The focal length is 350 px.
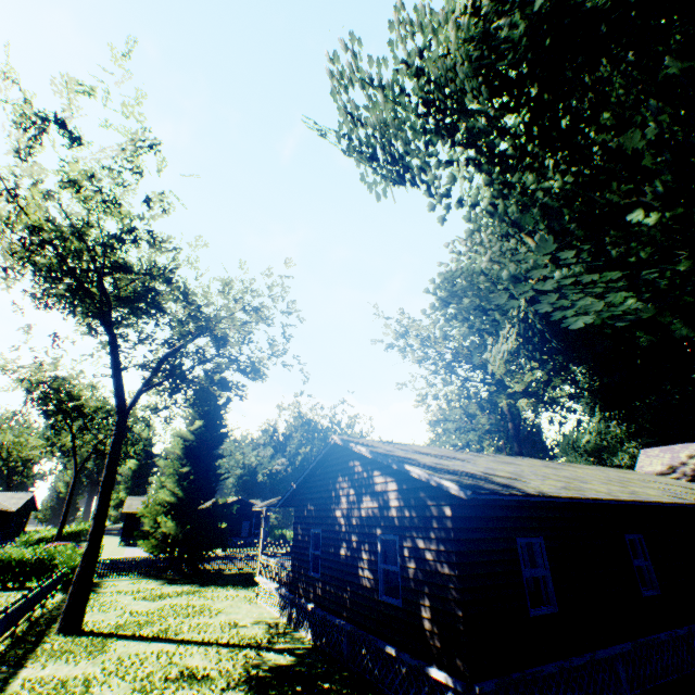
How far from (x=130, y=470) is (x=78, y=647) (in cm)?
8201

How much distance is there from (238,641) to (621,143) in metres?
19.0

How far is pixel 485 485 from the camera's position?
772cm

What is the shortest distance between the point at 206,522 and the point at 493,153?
28163 mm

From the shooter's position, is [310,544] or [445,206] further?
[310,544]

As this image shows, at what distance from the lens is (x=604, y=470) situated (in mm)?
17891

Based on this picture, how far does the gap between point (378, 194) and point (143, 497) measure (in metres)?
64.0

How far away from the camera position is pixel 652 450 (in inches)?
1570

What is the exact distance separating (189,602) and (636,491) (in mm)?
20562

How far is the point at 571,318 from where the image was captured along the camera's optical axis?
8.52 metres

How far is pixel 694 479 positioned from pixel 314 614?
39813mm

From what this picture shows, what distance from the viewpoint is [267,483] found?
70.0 m

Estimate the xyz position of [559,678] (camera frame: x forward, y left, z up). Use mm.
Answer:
(7867, -4806, -7486)

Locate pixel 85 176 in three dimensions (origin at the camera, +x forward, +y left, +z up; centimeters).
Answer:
(1388, 1047, 683)

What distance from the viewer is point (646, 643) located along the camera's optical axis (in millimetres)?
9312

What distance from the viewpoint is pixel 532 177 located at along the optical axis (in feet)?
28.8

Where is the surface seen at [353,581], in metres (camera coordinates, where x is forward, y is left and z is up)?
(10.85, -0.19, -7.31)

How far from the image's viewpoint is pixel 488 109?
31.4 ft

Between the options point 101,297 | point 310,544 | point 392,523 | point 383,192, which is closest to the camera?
point 392,523

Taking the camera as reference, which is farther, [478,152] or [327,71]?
[478,152]

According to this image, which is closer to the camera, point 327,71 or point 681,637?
point 327,71

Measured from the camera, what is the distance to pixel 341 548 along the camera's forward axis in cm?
1187

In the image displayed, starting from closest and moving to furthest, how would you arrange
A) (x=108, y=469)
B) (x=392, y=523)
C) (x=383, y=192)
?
1. (x=392, y=523)
2. (x=383, y=192)
3. (x=108, y=469)
